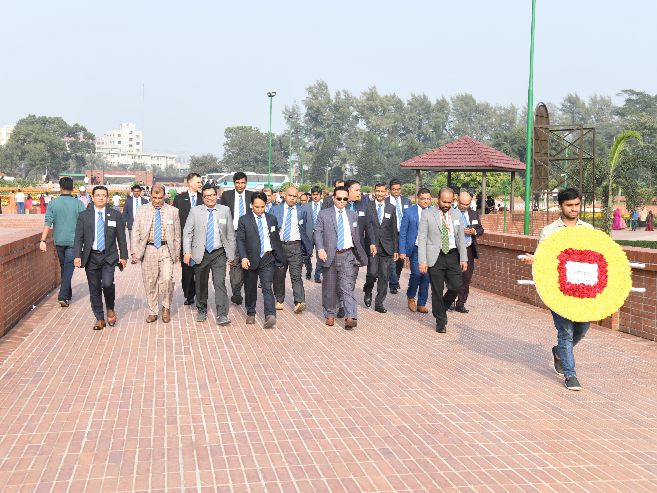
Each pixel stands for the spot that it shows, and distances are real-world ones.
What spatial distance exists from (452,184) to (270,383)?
136ft

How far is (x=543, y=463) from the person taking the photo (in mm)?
3935

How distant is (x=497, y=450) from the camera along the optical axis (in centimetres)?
413

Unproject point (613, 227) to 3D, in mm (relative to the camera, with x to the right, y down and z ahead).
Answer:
(17071, -1164, 37369)

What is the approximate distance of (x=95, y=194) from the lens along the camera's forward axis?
7715 mm

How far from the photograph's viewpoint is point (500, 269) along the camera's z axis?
35.7 feet

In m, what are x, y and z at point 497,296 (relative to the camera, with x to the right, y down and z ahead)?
(2.94, 0.88, 10.84)

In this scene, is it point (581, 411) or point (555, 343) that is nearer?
point (581, 411)

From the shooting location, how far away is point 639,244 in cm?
2607

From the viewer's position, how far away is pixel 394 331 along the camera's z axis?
25.7 ft

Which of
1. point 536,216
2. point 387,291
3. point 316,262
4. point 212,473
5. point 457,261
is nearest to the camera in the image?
point 212,473

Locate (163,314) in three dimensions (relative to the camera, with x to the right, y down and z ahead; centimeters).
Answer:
(-216, 89, 814)

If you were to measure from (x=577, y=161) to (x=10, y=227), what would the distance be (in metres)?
21.6

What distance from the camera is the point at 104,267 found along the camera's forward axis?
25.3 feet

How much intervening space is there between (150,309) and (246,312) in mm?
1446

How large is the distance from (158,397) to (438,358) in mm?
2929

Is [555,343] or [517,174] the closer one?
[555,343]

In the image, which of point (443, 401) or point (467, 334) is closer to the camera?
point (443, 401)

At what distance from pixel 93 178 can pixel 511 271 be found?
71649 mm

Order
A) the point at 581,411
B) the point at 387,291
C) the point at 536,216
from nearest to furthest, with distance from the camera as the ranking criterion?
1. the point at 581,411
2. the point at 387,291
3. the point at 536,216

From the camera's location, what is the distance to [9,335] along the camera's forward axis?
283 inches

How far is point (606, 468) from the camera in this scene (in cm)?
388

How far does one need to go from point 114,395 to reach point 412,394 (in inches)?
98.2
